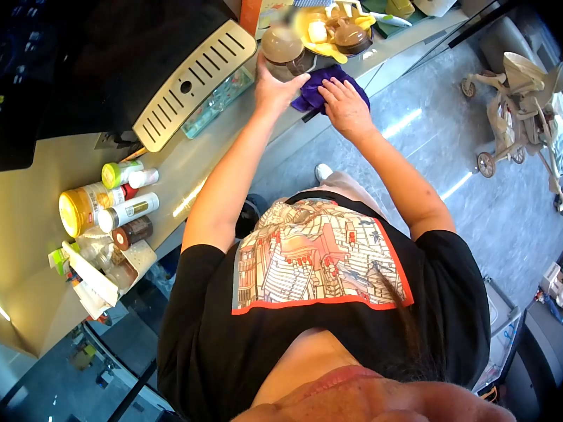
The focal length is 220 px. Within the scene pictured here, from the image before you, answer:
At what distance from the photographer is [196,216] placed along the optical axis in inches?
12.82

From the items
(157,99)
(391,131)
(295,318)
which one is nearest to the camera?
(295,318)

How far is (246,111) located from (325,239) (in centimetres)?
35.6

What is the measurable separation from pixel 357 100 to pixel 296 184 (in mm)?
970

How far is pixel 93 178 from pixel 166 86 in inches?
14.18

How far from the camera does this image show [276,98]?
13.78 inches

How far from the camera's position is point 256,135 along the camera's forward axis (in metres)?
0.36

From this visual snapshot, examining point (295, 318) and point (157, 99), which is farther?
point (157, 99)

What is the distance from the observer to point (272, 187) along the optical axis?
1.40 metres

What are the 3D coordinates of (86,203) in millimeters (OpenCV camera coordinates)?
(-488, -23, 379)

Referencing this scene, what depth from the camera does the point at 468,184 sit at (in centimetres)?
106.8

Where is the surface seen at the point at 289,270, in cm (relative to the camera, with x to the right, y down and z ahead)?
(0.9, 7.0, 24.8)

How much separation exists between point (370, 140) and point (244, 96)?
30.0cm

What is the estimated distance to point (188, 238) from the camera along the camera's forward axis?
313 millimetres

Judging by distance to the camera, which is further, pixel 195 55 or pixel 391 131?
pixel 391 131

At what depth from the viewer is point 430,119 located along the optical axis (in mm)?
1038

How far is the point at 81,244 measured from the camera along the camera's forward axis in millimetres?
484

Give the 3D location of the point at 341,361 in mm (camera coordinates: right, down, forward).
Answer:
(51, 124, 144)

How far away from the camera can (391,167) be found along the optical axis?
0.35m

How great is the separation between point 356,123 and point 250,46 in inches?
9.66

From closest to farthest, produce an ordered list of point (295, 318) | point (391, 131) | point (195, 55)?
point (295, 318), point (195, 55), point (391, 131)

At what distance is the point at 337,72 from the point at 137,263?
2.465 ft

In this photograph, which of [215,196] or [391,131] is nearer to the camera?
[215,196]
